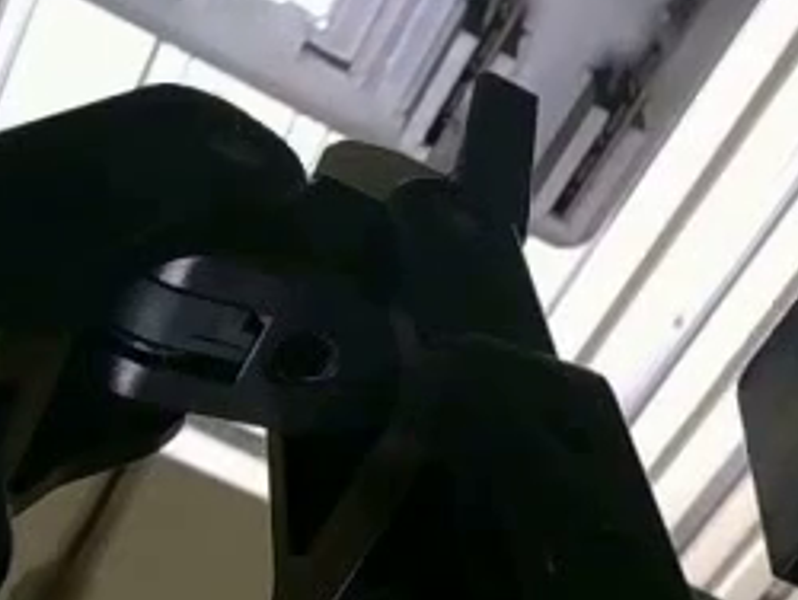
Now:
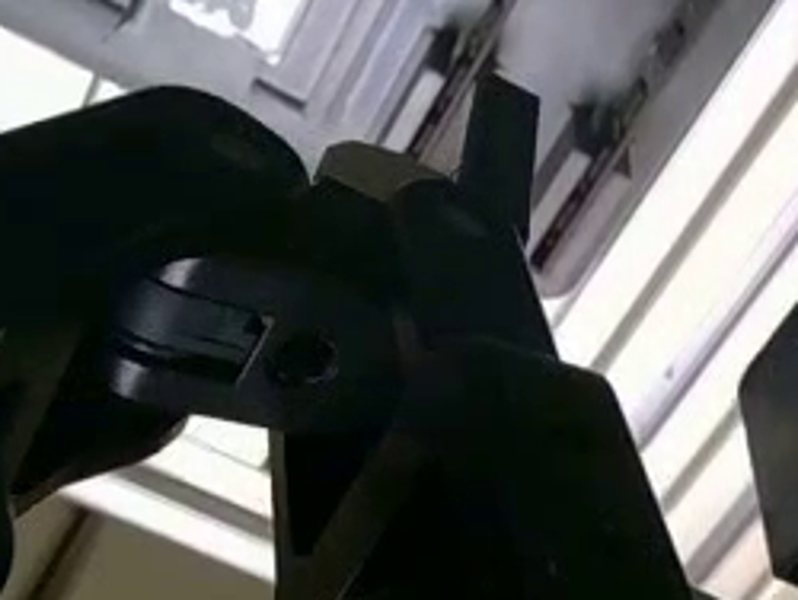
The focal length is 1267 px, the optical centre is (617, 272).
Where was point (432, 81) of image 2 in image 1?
[466, 42]
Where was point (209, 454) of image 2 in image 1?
hidden
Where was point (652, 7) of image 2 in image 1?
out of view
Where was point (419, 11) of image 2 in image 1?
out of view
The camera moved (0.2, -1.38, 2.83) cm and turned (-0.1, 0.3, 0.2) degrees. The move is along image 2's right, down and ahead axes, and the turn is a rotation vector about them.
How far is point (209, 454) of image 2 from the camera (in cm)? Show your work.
In image 1: hidden, so can't triangulate
Depth ≈ 34.5 cm
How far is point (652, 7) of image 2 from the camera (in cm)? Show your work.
In image 1: out of view, so can't triangulate
Depth ≈ 28.0 cm
